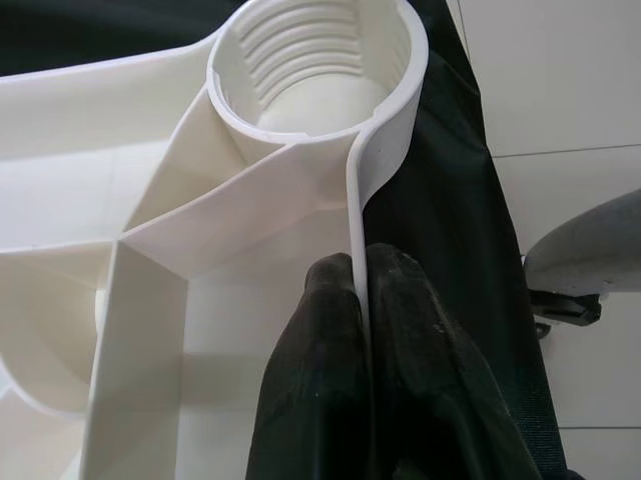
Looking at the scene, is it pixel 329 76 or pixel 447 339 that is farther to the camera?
pixel 329 76

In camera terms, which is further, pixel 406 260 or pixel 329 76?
pixel 329 76

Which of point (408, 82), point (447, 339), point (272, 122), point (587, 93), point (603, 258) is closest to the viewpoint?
point (447, 339)

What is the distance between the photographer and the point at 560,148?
828 millimetres

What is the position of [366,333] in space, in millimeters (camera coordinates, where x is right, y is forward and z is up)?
(7, 70, -16)

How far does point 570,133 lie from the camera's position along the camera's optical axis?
83.3cm

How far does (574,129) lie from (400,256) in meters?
0.934

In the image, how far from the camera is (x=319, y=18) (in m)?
0.128

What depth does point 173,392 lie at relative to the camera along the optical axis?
0.121 meters

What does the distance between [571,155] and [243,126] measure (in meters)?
0.894

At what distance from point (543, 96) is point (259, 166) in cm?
94.3

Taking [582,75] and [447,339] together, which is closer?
[447,339]

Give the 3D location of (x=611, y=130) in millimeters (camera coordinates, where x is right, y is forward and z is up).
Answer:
(584, 824, 222)

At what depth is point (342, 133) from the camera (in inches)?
3.83

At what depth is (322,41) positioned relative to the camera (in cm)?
13.6

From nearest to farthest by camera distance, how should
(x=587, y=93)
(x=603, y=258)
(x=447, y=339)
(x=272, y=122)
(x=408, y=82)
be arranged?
1. (x=447, y=339)
2. (x=408, y=82)
3. (x=272, y=122)
4. (x=603, y=258)
5. (x=587, y=93)

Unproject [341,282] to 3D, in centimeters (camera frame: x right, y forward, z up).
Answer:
(0.3, 7.4, -0.8)

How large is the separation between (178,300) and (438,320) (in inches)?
3.80

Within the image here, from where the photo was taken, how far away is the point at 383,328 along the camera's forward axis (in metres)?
0.066

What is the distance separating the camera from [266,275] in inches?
5.28

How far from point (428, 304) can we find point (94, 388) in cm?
8.1

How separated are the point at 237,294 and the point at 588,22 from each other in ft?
3.585

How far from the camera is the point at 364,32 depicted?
132mm
